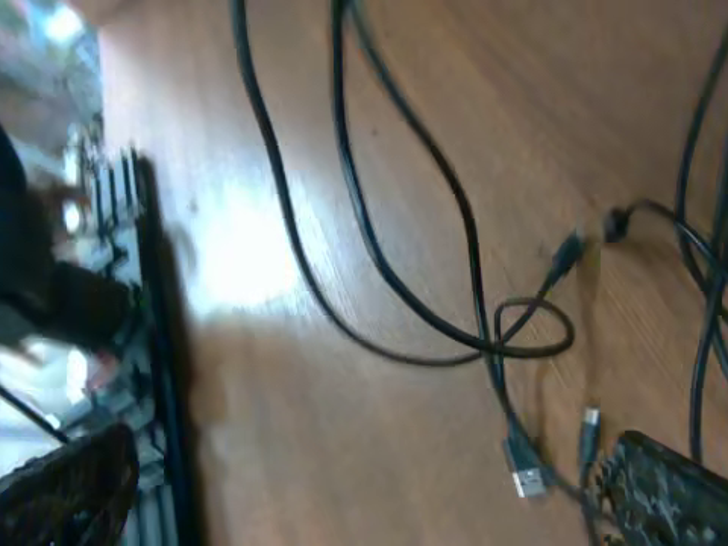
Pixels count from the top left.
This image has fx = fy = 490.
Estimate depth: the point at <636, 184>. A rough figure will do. The camera sees the point at <636, 184> at a depth of 28 centimetres.
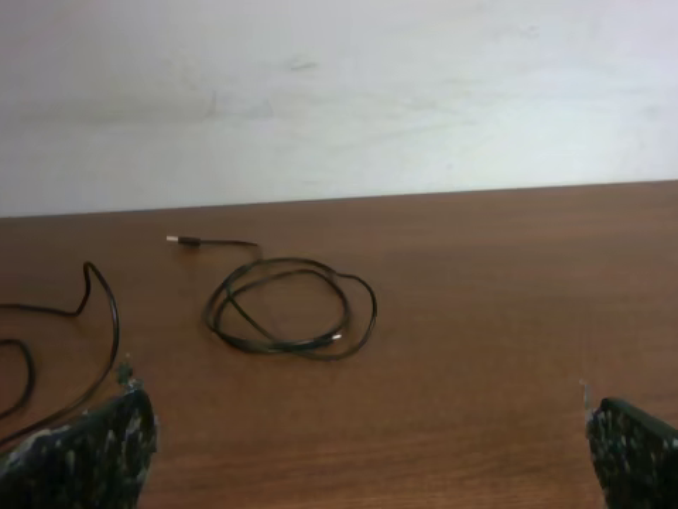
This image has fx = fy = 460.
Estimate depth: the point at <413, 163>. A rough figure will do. The camera sees the point at <413, 163> at a depth of 60 centimetres.
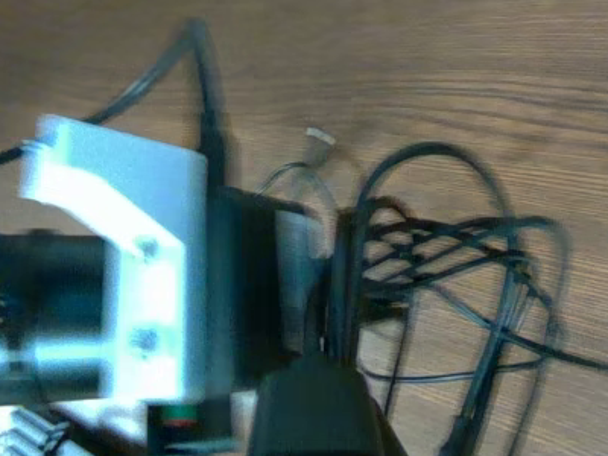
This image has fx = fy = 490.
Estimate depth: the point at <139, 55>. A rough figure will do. The camera sees the point at <139, 55> at a depth of 49 centimetres.
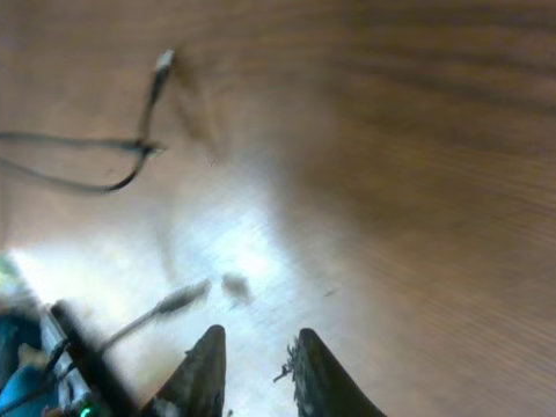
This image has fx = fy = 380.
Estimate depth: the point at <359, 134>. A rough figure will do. The camera sees the point at <359, 134> at a depth of 16 centimetres.
